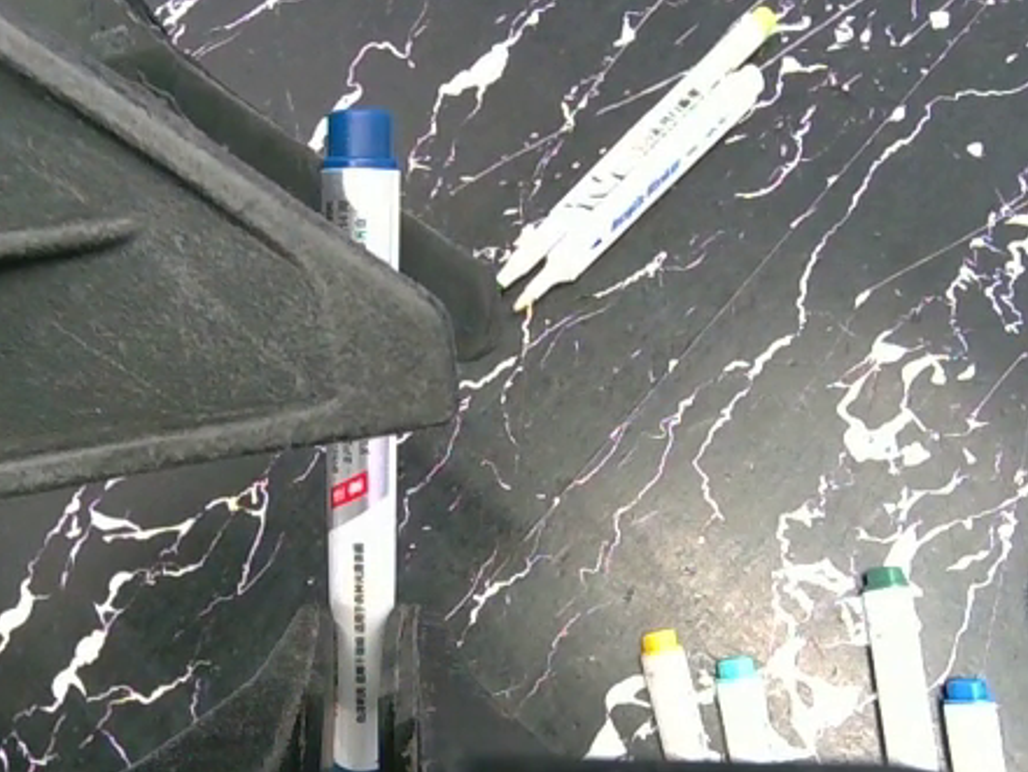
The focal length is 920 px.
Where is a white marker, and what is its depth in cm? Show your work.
Pixel: (730, 101)
Edge pixels: (516, 309), (759, 71)
Size in the image = √((759 - 516)² + (309 - 71)²) = 340 px
Actual size ≈ 11.4 cm
Distance = focal length × actual size / size in the image = 920 × 11.4 / 340 = 30.8 cm
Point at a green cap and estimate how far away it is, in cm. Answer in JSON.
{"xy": [879, 579], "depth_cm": 27.2}
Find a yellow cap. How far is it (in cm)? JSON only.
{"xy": [658, 640], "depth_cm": 28.2}
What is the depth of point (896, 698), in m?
0.266
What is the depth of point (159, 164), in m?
0.086
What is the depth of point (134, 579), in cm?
33.2
